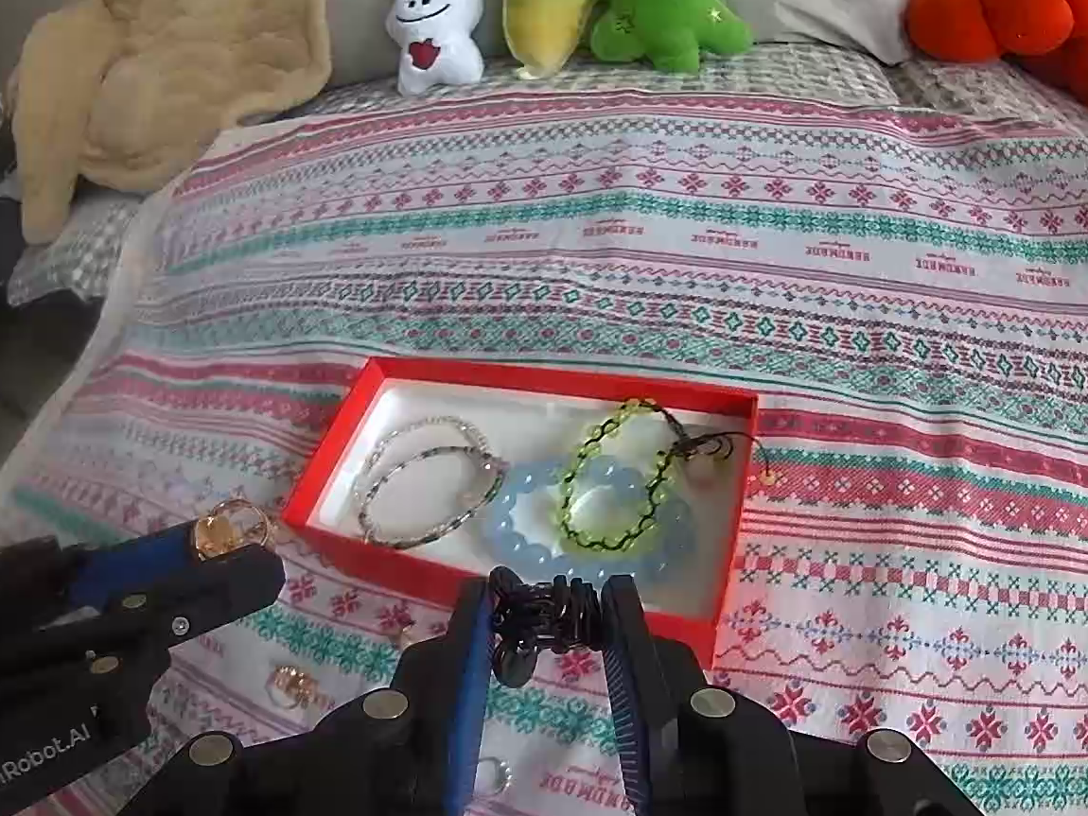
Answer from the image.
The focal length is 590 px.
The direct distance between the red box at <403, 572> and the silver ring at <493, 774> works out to 8.9cm.
